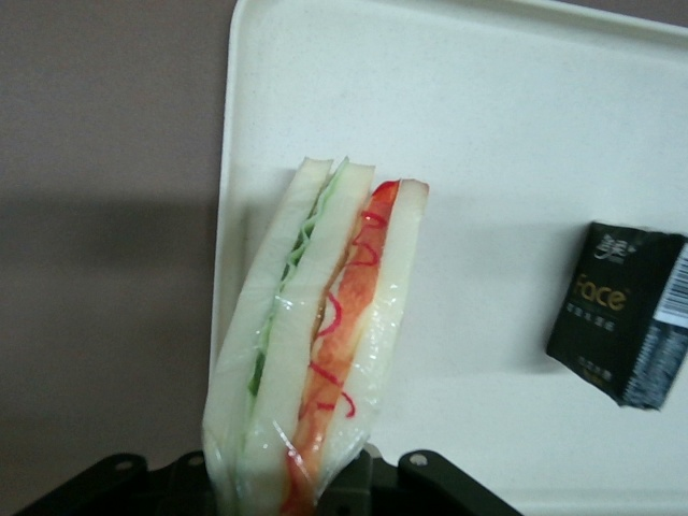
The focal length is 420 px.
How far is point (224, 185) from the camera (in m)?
0.190
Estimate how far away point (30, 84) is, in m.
0.174
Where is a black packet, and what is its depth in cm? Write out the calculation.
Pixel: (619, 332)
Edge pixels: (602, 389), (658, 232)
Apparent size = √((658 − 602)² + (389 − 232)²) = 167 px
Physical size ≈ 7.3 cm
Distance = focal length × physical size ÷ apparent size = 420 × 7.3 ÷ 167 = 18.4 cm
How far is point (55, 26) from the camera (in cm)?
17.2
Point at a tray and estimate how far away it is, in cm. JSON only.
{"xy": [539, 113], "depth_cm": 20.6}
